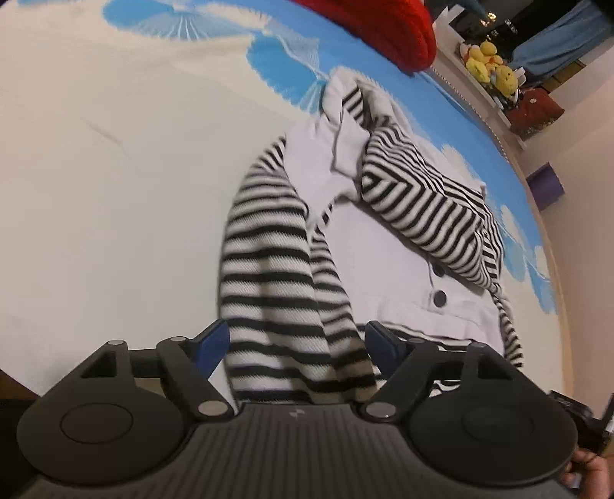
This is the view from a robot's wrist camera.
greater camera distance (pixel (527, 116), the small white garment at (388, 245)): Pixel (527, 116)
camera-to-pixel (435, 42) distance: 0.608 m
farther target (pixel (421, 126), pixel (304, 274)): Pixel (421, 126)
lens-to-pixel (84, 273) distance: 0.140 m
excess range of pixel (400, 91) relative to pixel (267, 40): 0.214 m
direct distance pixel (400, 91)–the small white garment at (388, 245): 0.517 m
